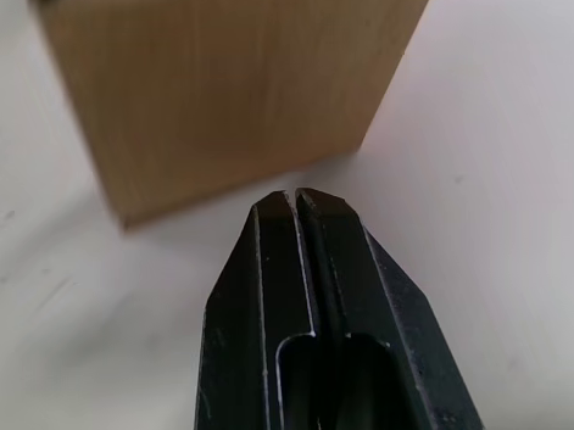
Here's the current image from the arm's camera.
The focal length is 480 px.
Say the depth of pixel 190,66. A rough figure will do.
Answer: 7 centimetres from the camera.
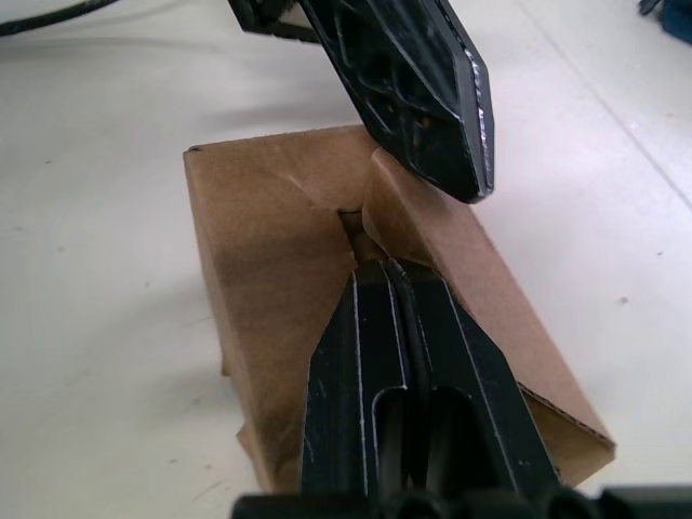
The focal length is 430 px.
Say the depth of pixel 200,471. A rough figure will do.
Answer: 11 centimetres from the camera.
